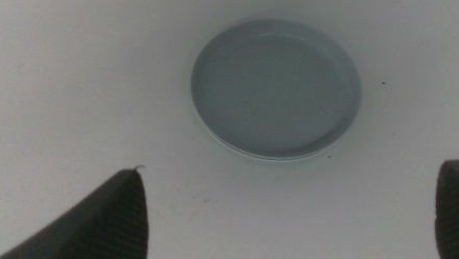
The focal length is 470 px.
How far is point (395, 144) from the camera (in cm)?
50.8
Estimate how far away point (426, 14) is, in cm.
62.8
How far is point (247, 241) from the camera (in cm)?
43.5
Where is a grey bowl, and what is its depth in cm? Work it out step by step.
Location: (276, 90)
Edges: (191, 90), (359, 90)
Size in the image = 359 - 191 = 168 px
Physical size ≈ 18.6 cm
Depth = focal length * physical size / size in the image = 470 * 18.6 / 168 = 52.0 cm
